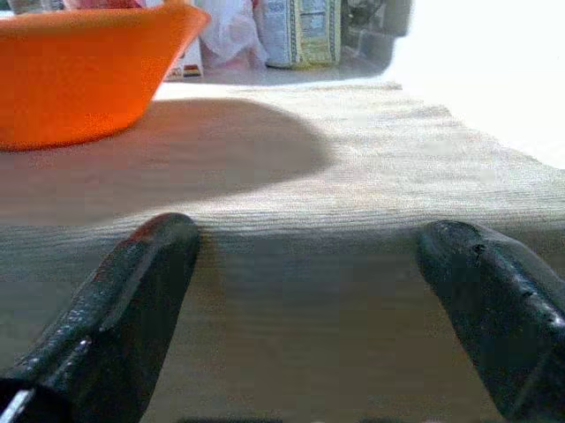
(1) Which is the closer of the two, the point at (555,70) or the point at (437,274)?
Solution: point at (437,274)
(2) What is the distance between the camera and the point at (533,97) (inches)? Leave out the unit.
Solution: 6.3
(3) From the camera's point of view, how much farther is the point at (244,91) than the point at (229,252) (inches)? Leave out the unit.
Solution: 7.6
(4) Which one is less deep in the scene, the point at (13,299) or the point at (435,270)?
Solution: point at (435,270)
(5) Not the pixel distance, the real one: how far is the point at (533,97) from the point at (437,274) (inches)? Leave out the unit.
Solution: 4.7
